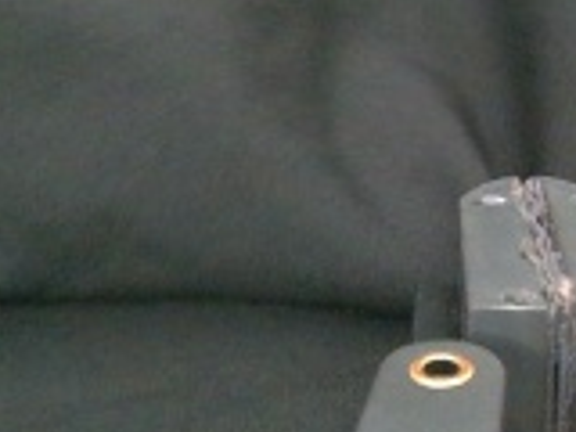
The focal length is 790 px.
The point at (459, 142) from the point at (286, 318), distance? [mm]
The estimated distance from the point at (286, 318) to the point at (459, 142) is 54 mm.
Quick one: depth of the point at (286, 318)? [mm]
The camera sees the point at (286, 318) at a depth of 170 mm.
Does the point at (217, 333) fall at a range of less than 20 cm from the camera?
yep
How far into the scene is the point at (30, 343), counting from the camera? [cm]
The point at (30, 343) is at a depth of 17.9 cm.
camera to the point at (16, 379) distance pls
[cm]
The point at (16, 379) sits 17.5 cm from the camera.
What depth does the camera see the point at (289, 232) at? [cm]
The estimated depth of the point at (289, 232) from the camera is 16.9 cm.
